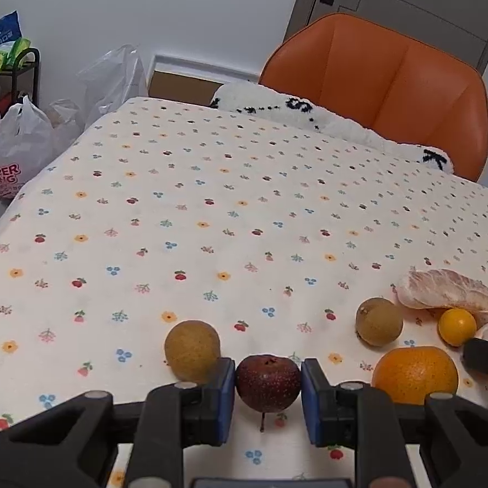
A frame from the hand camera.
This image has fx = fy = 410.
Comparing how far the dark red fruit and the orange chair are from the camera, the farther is the orange chair.
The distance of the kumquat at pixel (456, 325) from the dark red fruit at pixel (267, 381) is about 15.1 cm.
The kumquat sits 23.8 cm from the camera.
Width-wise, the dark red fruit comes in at 2.4 cm.
